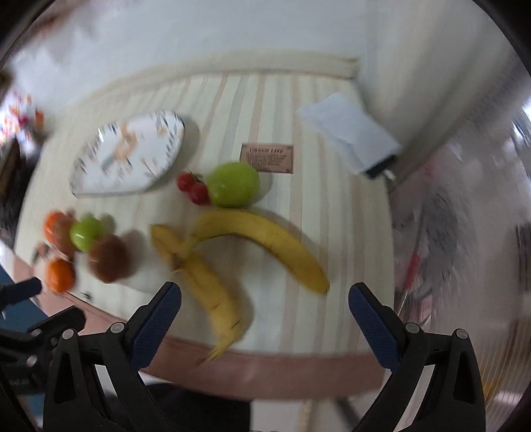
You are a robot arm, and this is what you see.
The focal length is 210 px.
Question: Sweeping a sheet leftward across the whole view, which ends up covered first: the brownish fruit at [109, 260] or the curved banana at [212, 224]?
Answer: the curved banana

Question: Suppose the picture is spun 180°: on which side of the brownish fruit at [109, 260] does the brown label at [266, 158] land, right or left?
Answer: left

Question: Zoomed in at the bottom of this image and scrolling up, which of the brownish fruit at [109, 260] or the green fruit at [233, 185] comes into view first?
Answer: the brownish fruit

